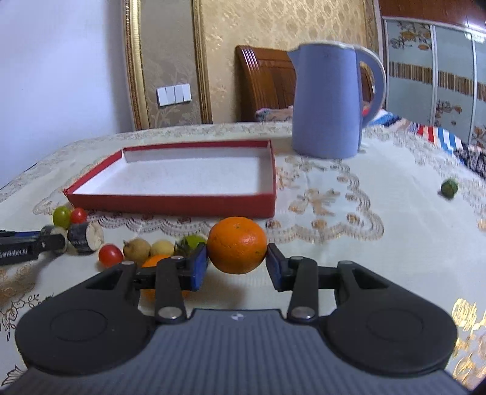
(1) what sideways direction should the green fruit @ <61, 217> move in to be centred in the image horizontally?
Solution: Right.
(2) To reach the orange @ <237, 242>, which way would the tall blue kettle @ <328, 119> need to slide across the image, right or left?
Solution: Left.
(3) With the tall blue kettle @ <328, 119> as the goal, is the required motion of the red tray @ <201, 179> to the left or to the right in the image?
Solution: Right.
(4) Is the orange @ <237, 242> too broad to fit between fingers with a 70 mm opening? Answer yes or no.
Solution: No.
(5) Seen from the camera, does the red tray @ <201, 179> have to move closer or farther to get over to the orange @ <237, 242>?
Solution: Closer.
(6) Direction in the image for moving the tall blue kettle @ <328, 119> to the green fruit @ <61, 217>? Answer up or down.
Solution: Down.
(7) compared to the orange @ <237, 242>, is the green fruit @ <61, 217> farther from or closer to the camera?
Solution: Farther.
